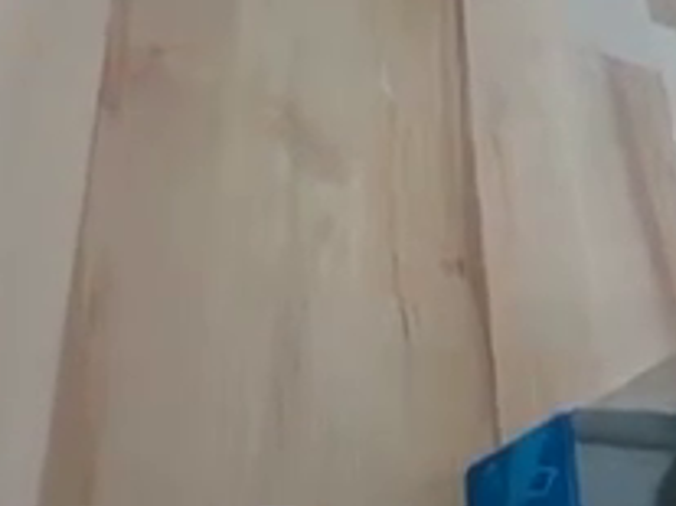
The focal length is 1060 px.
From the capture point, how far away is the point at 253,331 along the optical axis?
1.024ft

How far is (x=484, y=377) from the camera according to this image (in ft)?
1.13

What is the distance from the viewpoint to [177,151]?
1.098 ft

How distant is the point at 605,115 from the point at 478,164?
7.4 cm

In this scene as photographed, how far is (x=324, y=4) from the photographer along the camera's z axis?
1.323ft

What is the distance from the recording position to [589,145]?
43.0 centimetres

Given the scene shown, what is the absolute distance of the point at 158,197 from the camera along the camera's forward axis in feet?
1.05

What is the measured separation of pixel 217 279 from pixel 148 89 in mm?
71

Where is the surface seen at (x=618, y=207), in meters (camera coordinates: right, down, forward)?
(0.098, -0.015, 0.419)

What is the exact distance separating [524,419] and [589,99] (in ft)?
0.50

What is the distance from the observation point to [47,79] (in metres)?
0.33

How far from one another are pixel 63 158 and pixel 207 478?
0.11 m

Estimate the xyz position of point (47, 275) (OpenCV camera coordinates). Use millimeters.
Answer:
(-81, 6, 288)

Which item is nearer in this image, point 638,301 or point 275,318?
point 275,318

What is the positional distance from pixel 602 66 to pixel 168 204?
212 millimetres

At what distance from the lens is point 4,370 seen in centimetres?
26.7

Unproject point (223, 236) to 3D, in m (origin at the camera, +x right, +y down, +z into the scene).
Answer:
(-0.035, -0.005, 0.326)

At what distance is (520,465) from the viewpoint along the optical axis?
302mm

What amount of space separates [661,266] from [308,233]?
142 millimetres

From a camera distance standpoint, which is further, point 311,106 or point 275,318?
point 311,106
